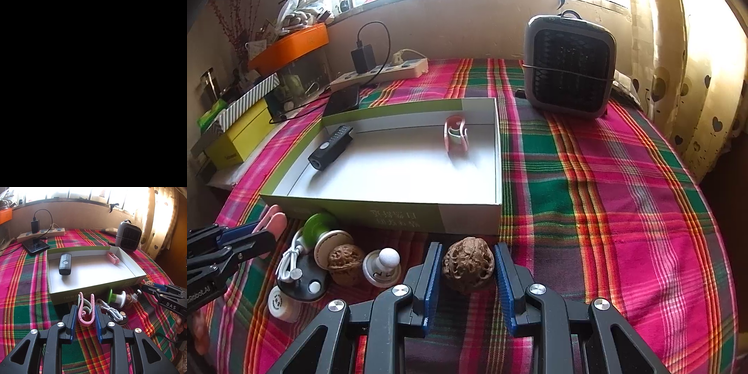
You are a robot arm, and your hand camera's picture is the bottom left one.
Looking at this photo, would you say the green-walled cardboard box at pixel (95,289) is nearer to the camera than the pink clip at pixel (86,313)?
no
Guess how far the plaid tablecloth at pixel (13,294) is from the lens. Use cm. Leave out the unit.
13.1
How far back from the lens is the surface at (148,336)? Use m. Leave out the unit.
0.132
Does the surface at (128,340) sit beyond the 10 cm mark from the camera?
no
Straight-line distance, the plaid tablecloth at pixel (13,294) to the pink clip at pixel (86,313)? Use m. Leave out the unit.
0.162
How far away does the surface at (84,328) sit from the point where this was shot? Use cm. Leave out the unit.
13.0
